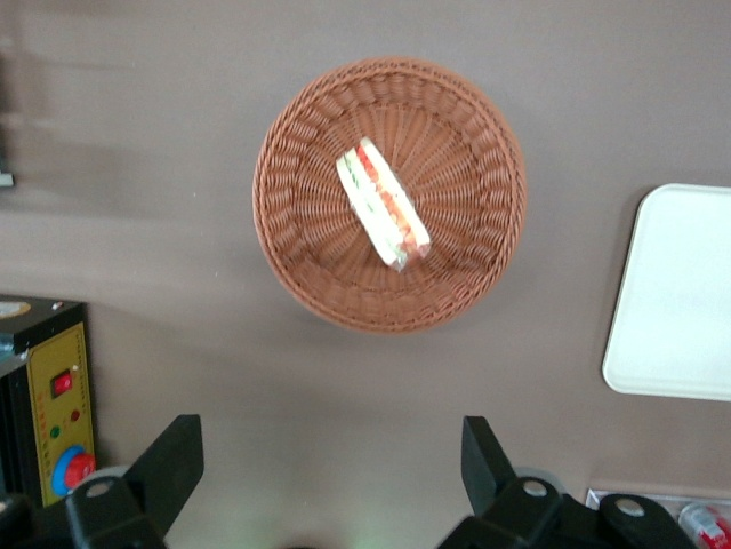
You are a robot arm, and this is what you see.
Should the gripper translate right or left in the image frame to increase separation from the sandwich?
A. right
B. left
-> B
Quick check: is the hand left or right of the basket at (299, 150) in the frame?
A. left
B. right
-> B
